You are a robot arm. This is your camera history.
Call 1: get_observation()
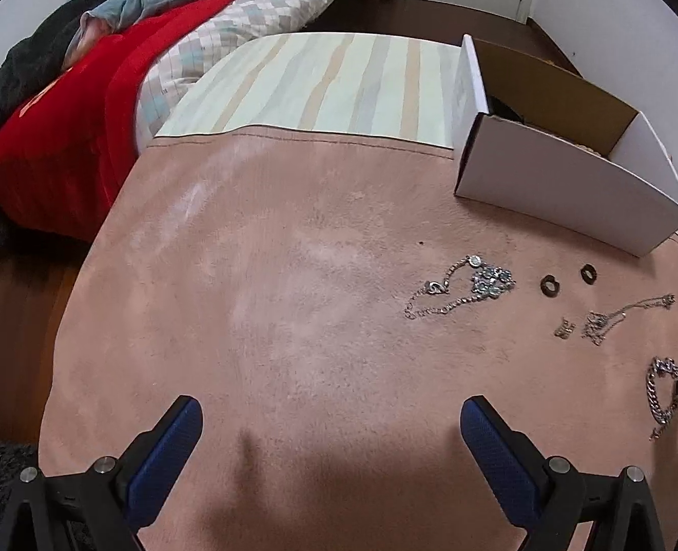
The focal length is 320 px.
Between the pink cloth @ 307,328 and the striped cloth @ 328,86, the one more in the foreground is the pink cloth.
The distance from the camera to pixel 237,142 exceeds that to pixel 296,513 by 10.6 centimeters.
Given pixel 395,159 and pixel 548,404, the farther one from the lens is pixel 395,159.
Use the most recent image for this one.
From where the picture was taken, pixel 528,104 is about 21.0 centimeters away.
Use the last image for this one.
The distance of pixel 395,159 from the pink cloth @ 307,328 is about 13.3 centimeters.
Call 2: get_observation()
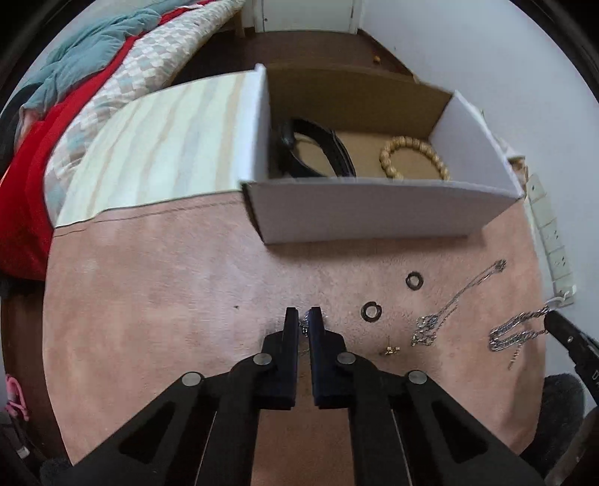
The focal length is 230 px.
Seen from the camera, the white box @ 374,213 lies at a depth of 12.2 centimeters.
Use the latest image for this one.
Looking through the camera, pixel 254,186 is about 9.3 centimeters away.
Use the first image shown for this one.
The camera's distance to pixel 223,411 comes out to 14.7 centimeters.
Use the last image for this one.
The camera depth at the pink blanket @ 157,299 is 14.0 centimeters.
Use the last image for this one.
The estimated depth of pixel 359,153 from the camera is 18.7 centimeters.
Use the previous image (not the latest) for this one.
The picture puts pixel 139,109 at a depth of 26.4 centimeters.
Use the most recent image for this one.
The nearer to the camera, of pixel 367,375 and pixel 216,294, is pixel 367,375.
